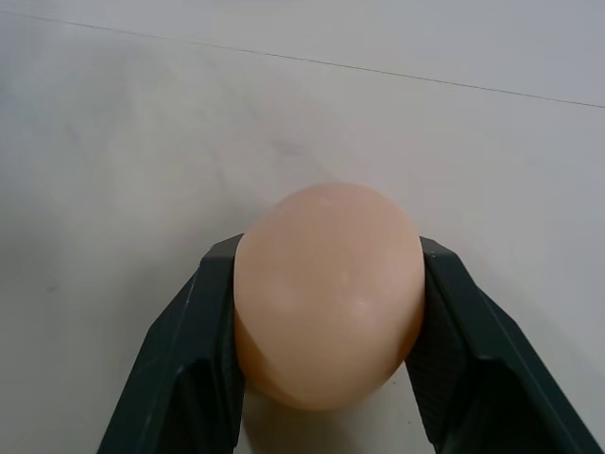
- Which is nearer to the camera, would you say: the point at (x=125, y=257) or the point at (x=302, y=217)?
- The point at (x=302, y=217)
- 0.1 m — is the point at (x=298, y=296) closer than that to the camera? Return a boolean.
- True
- What is the Euclidean distance between the point at (x=302, y=217) and the point at (x=234, y=345)? Roughly is fine.
- About 0.03 m
- Range to the point at (x=311, y=338)? Roughly is fine.
- About 0.06 m
- Along the viewing direction, how far away is the point at (x=234, y=345)? Roughly is fine.
- About 0.07 m
- depth from camera for the point at (x=297, y=277)
Roughly is fine.
- About 0.06 m
- I want to know how far the point at (x=367, y=243) is from the camera. Roughly is fine.
- About 0.07 m
